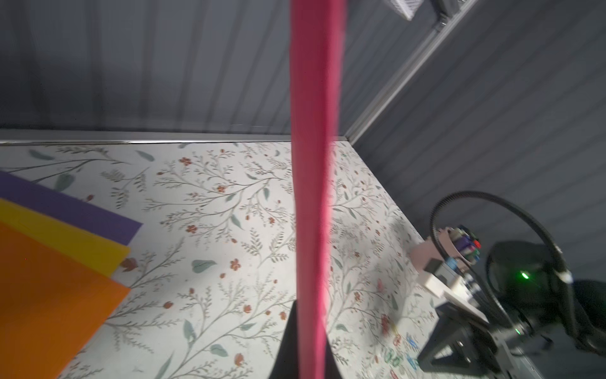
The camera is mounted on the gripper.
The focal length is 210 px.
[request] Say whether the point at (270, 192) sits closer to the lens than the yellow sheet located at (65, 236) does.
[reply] Nope.
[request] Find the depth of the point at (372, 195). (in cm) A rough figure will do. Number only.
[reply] 68
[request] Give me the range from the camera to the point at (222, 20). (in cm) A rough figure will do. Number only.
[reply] 32
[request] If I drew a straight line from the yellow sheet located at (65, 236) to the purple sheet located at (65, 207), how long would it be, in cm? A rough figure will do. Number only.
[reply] 4
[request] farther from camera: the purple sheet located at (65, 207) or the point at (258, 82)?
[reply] point at (258, 82)
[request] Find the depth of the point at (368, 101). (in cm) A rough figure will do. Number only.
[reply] 77
